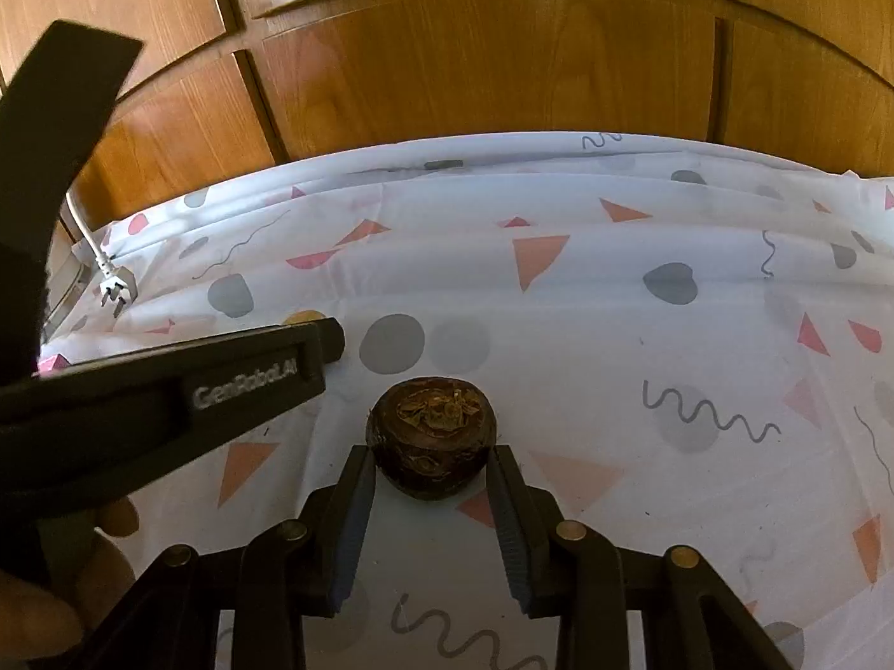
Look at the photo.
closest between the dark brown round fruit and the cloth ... the dark brown round fruit
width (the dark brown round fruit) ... 4 centimetres
